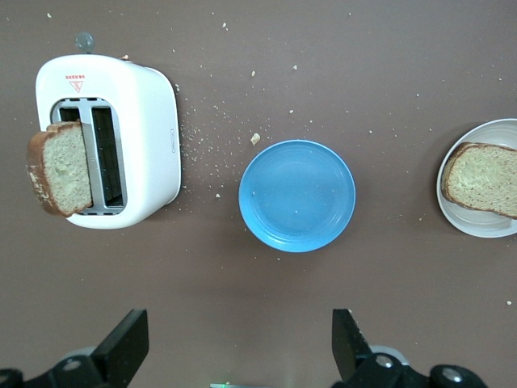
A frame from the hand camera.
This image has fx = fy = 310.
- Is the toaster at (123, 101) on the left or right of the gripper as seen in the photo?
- left
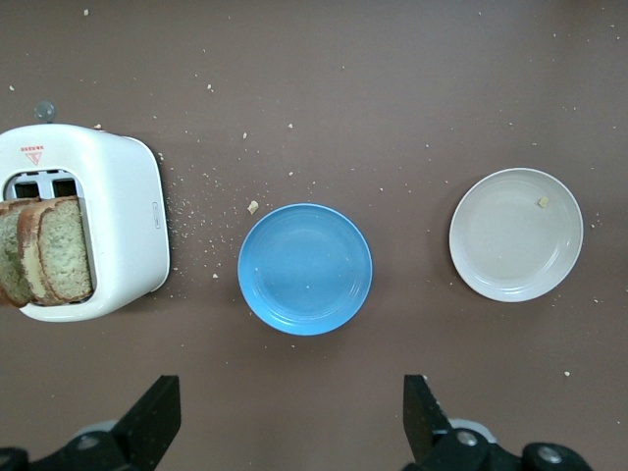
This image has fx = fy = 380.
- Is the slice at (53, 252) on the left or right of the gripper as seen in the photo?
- left
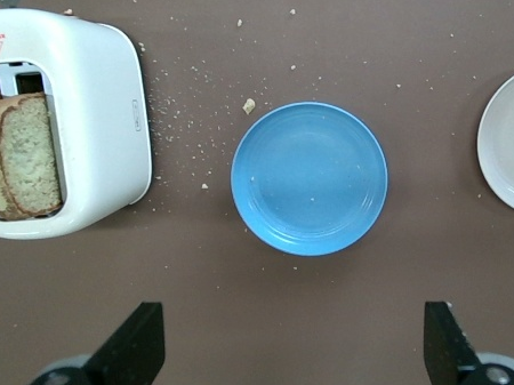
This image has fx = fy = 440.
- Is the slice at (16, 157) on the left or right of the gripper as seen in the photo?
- left
